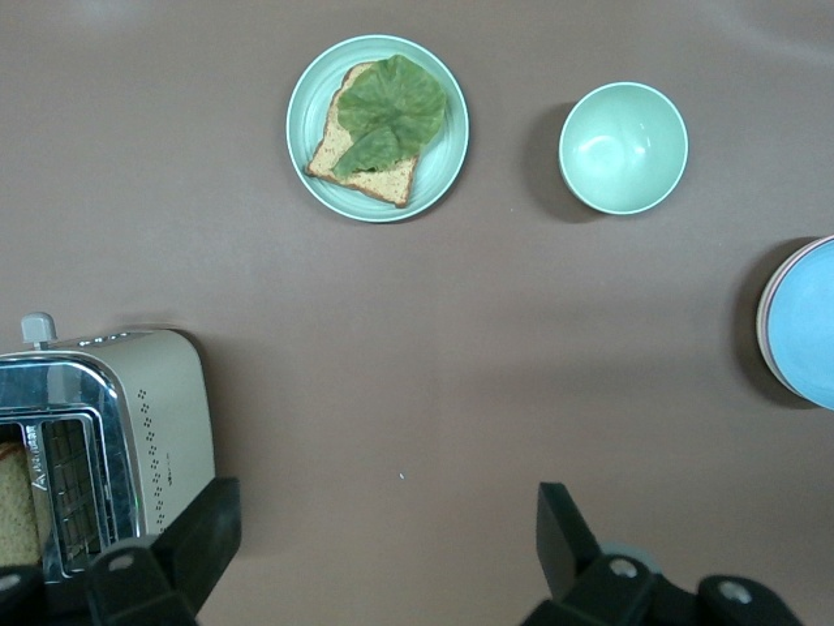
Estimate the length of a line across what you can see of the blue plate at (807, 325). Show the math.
Real span ≈ 16.0 cm
Edges: (794, 252), (794, 393)
Span in pixels = 393 − 252 = 141 px
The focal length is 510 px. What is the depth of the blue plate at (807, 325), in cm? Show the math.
Depth = focal length × real span / span in pixels = 510 × 16.0 / 141 = 57.9 cm
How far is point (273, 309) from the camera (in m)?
0.592
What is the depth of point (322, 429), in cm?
60.7
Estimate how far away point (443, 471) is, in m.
0.613
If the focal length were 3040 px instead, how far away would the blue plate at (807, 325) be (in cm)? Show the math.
Depth = focal length × real span / span in pixels = 3040 × 16.0 / 141 = 345.0 cm
